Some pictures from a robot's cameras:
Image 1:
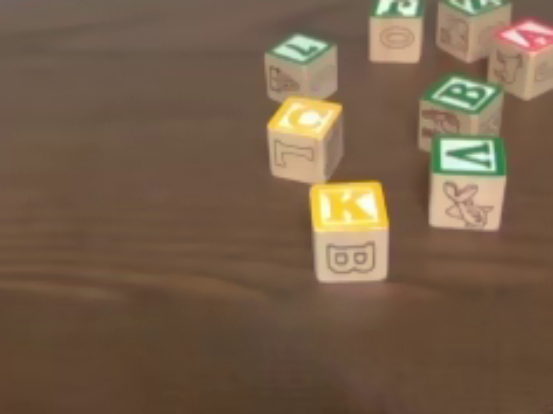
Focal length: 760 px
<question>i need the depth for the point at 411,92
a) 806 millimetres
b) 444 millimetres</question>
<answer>b</answer>
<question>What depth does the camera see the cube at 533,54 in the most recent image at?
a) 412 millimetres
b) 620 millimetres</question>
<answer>a</answer>
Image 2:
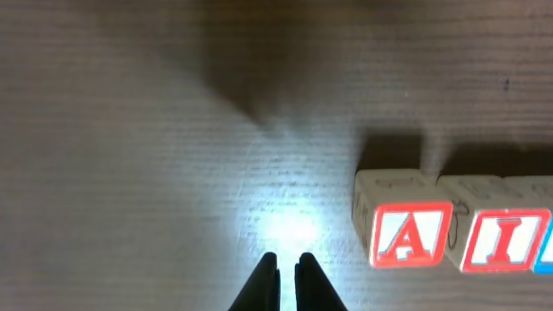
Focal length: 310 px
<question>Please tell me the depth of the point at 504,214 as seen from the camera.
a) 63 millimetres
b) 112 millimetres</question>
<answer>b</answer>
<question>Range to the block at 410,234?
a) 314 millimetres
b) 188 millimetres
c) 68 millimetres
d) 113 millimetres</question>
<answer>d</answer>
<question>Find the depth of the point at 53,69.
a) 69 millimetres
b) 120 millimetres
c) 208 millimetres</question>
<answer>b</answer>
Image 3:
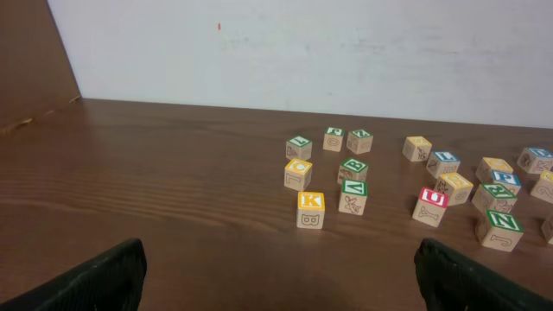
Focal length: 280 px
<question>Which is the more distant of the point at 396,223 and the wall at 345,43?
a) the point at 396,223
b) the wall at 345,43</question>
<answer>b</answer>
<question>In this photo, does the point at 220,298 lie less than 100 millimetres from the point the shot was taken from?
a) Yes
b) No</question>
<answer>b</answer>
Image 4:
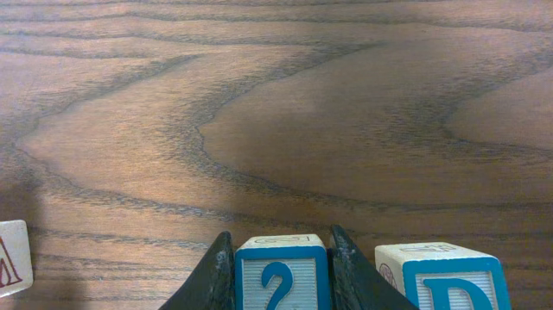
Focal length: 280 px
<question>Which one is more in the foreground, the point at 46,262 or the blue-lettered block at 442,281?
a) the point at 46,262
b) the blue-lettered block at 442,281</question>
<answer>b</answer>
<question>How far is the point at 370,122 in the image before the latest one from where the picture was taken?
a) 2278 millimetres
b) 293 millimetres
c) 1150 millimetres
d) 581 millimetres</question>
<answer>d</answer>
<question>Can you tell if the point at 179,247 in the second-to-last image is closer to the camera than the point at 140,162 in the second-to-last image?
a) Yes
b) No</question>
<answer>a</answer>
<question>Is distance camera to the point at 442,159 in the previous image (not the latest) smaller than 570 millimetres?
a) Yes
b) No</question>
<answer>a</answer>
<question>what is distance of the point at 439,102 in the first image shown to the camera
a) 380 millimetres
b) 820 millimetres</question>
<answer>a</answer>
